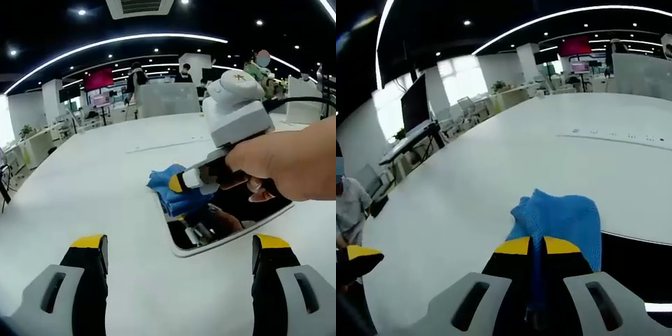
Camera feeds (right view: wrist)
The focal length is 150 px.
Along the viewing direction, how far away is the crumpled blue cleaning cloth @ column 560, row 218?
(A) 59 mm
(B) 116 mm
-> (B) 116 mm
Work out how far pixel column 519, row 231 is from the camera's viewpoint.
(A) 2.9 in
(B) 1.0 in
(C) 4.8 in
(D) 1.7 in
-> (C) 4.8 in
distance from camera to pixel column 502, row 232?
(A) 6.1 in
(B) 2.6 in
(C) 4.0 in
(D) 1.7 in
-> (A) 6.1 in
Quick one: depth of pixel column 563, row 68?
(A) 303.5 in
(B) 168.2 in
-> (B) 168.2 in
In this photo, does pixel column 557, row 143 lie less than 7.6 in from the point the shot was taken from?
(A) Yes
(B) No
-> (B) No
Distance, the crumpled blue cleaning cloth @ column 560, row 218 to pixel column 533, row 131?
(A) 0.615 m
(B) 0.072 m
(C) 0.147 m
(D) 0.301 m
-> (D) 0.301 m
